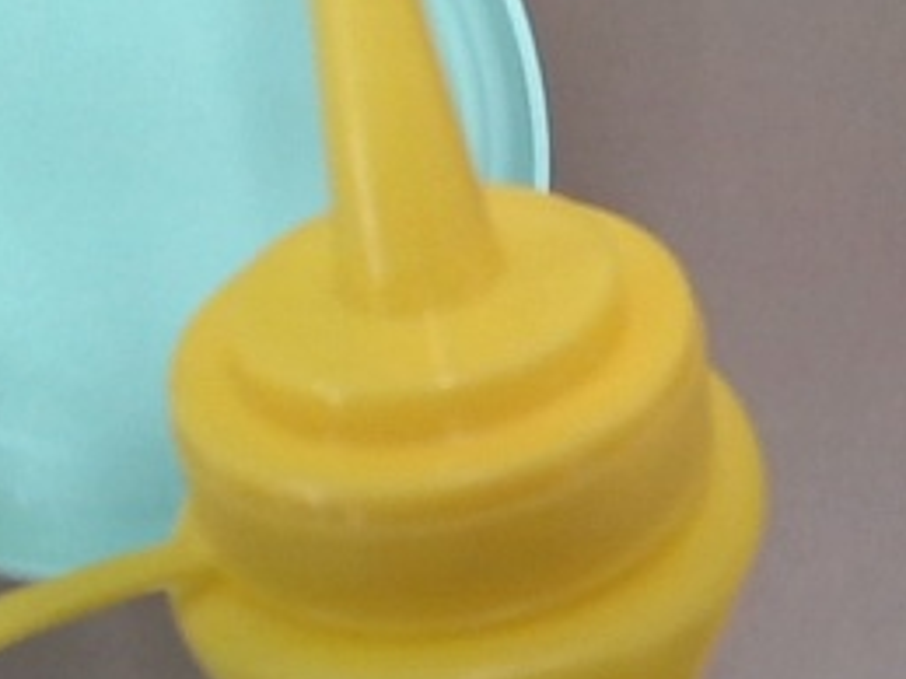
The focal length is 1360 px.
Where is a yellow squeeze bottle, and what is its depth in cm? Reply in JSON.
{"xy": [473, 463], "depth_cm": 15.6}
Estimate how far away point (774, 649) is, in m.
0.359
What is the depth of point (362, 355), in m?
0.179
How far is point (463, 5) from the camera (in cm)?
28.2
